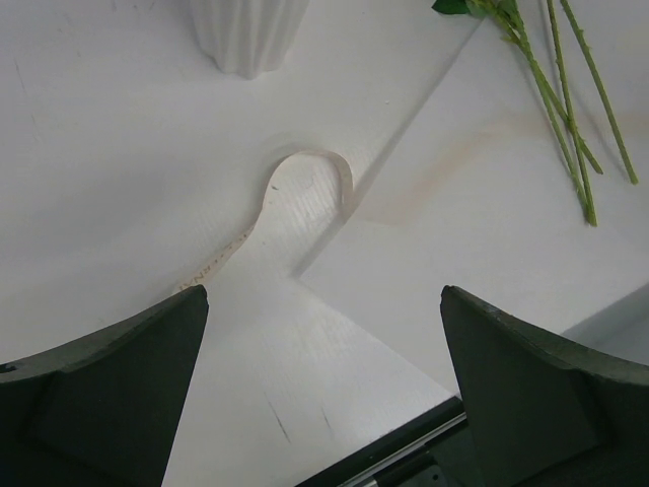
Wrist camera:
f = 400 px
Depth estimate for point x=103, y=361, please. Roughly is fine.

0.08 m

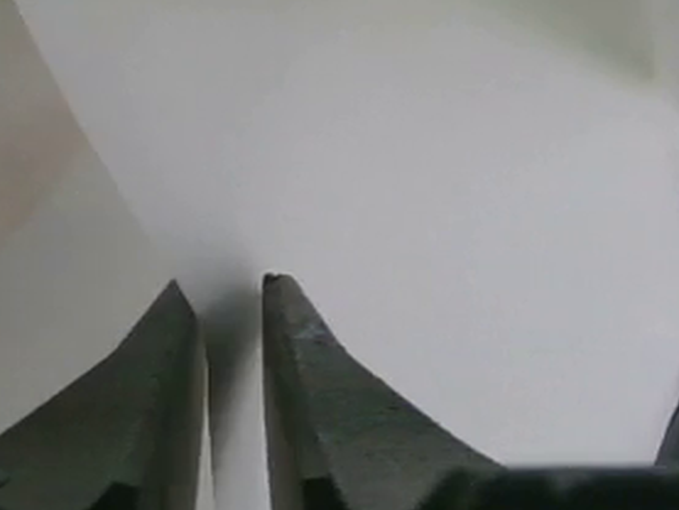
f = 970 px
Depth estimate for point x=234, y=180, please. Roughly is fine.

0.18 m

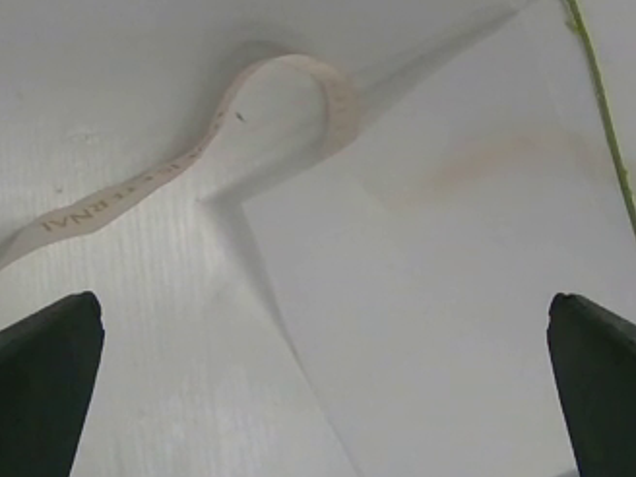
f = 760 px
Depth estimate for point x=400, y=127, please. Roughly is fine.

0.46 m

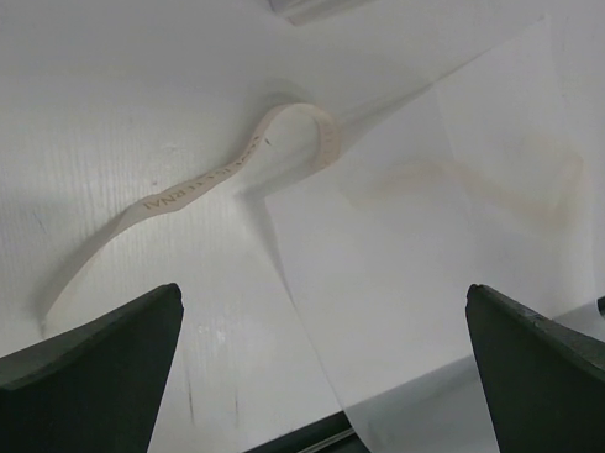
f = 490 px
Depth estimate for point x=129, y=40, please. Roughly is fine.

0.34 m

